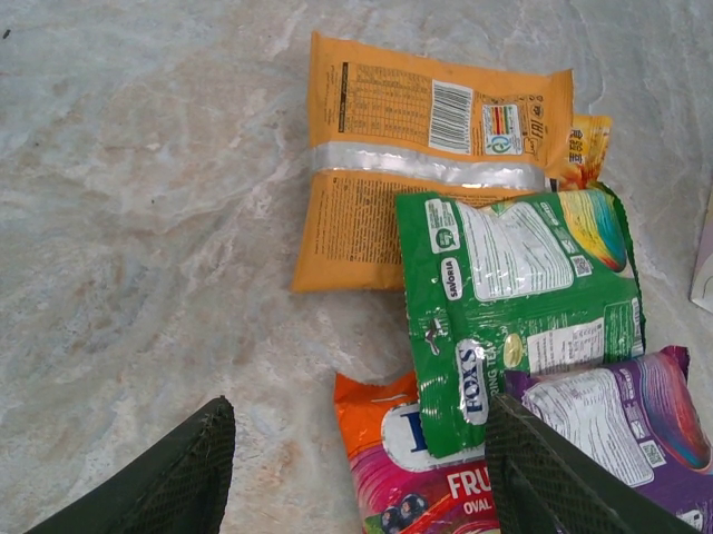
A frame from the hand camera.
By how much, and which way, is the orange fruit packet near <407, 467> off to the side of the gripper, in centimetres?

right: 2.4 cm

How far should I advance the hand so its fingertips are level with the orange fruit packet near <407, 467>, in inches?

about 2.9 in

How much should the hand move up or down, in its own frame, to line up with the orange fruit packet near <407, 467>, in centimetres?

down: 11.0 cm

